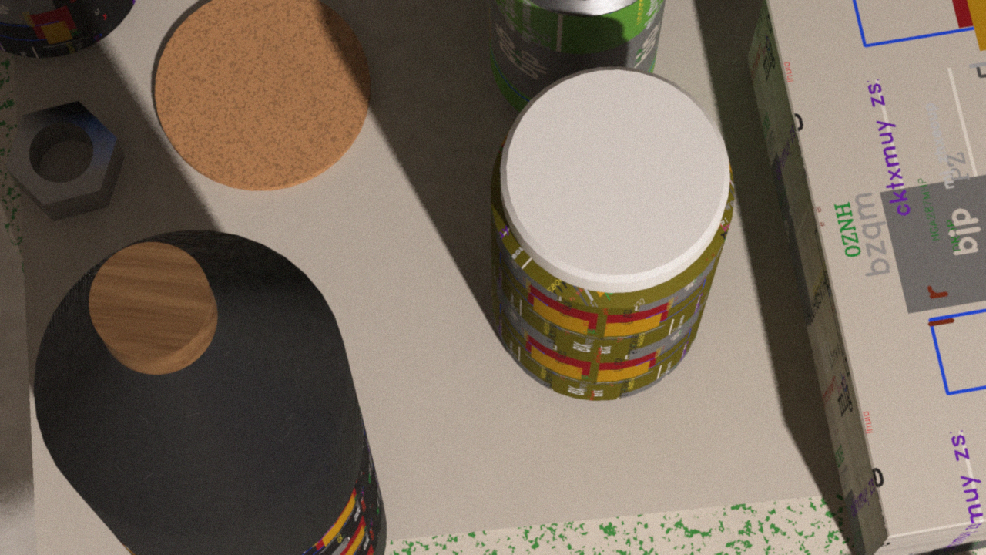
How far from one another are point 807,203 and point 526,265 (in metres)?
0.14

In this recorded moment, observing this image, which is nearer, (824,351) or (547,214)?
(547,214)

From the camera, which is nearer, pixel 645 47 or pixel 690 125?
pixel 690 125

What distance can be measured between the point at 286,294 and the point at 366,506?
0.480 ft

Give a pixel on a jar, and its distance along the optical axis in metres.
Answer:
(607, 230), 0.738 metres

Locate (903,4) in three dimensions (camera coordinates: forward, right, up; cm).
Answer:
(85.4, 15.3, 10.2)

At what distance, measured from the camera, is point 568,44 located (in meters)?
0.82

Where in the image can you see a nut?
(51,133)

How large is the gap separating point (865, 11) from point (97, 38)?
30.3 cm

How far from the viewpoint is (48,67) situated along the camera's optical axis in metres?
0.92

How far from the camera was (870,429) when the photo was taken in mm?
807

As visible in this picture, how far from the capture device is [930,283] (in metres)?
0.82

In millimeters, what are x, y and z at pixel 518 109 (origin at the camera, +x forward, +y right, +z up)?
(904, 10, 67)

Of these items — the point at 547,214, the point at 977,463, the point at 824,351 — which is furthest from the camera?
the point at 824,351

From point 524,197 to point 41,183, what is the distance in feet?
0.76

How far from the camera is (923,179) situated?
0.83 m

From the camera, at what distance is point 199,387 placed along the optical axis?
589mm

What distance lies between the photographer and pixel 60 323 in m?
0.63

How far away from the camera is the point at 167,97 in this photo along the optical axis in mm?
910
